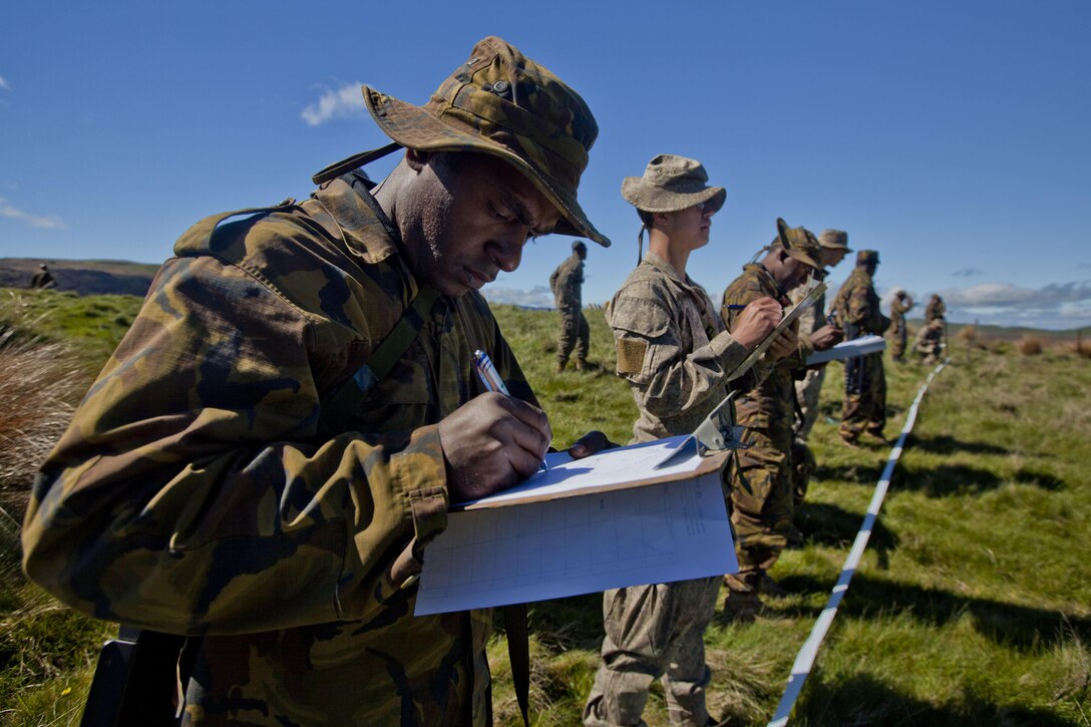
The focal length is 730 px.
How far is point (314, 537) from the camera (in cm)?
87.4
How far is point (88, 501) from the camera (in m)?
0.812
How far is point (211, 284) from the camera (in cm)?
92.3
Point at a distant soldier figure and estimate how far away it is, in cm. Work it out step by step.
Location: (766, 422)
Edges: (750, 619), (785, 223)
Size in the image = sqrt((785 - 750)^2 + (619 - 223)^2) = 398 px
Physical size: about 172.0 cm
Distance from the camera = focal length * physical size / size in the image = 730 * 172.0 / 398 = 315.5 cm
